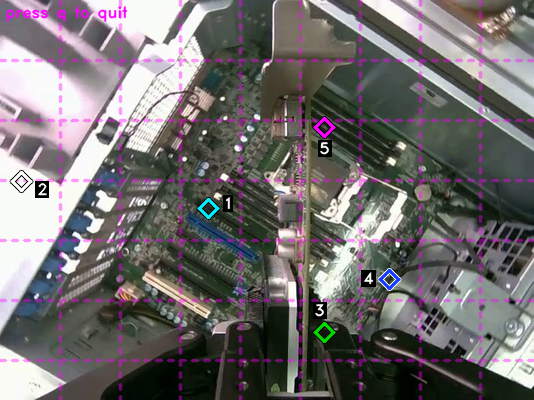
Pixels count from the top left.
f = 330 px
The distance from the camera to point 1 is 36.6 cm.
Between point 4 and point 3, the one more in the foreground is point 3.
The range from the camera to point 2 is 39.1 cm.
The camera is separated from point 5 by 37.1 cm.
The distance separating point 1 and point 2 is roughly 23.3 cm.
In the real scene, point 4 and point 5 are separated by 19.1 cm, point to point.
